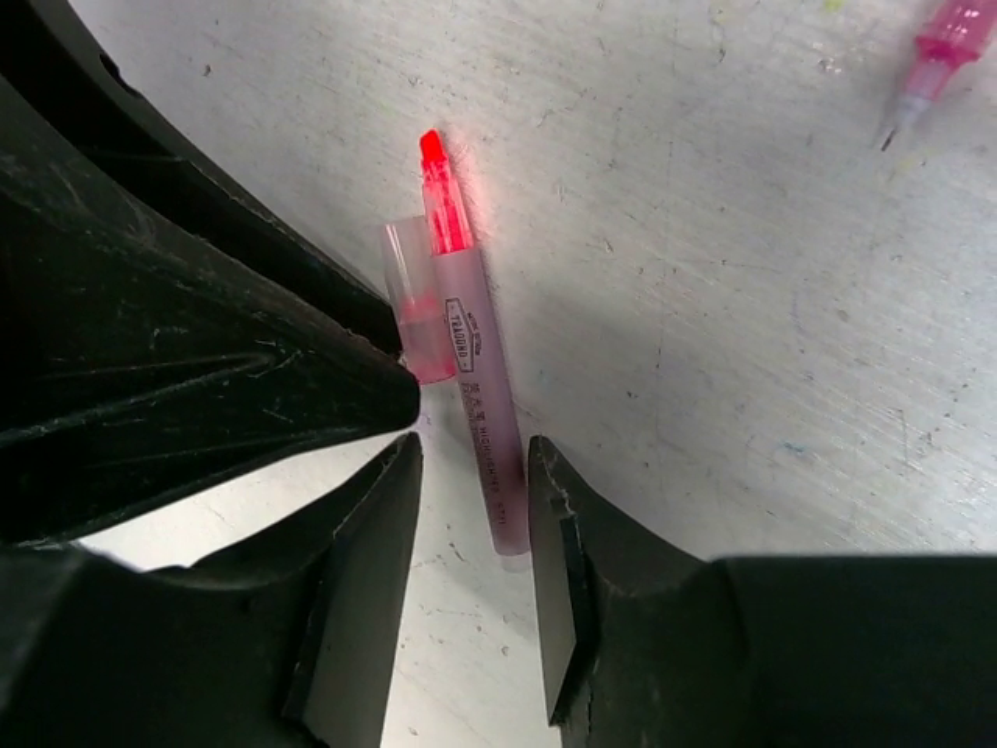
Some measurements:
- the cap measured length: 1.6 inches
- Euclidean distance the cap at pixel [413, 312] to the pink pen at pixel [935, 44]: 4.2 inches
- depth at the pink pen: 3.4 inches
